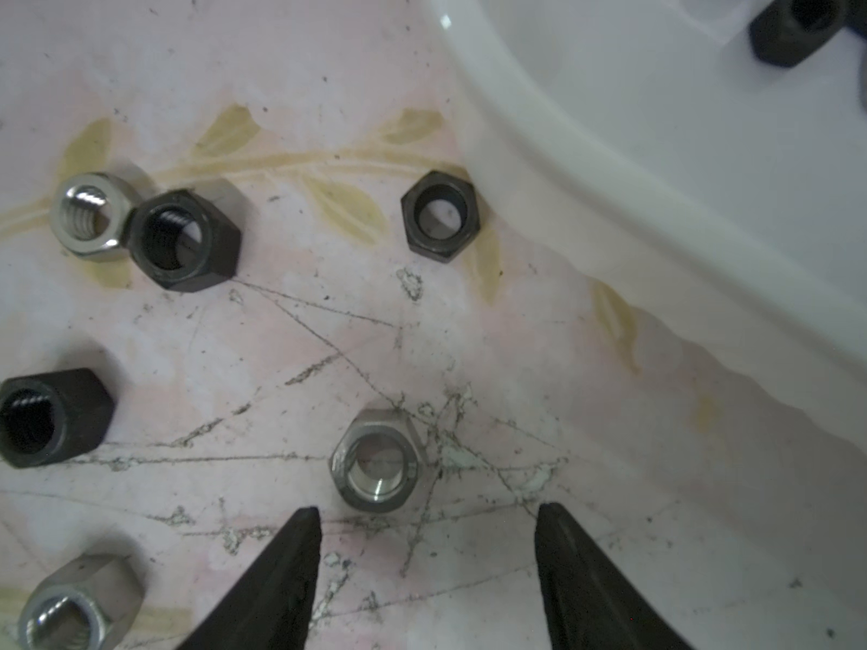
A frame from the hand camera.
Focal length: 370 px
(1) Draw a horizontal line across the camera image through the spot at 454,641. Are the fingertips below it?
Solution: no
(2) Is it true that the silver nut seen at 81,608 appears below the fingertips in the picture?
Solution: yes
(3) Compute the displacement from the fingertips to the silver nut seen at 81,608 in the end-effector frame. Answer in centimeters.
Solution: 9.3 to the left, then 2.0 down, then 0.8 back
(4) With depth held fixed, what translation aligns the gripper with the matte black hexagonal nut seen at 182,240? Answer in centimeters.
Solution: 7.4 to the left, then 5.9 up
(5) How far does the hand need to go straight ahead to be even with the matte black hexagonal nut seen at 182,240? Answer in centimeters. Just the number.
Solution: 4.5
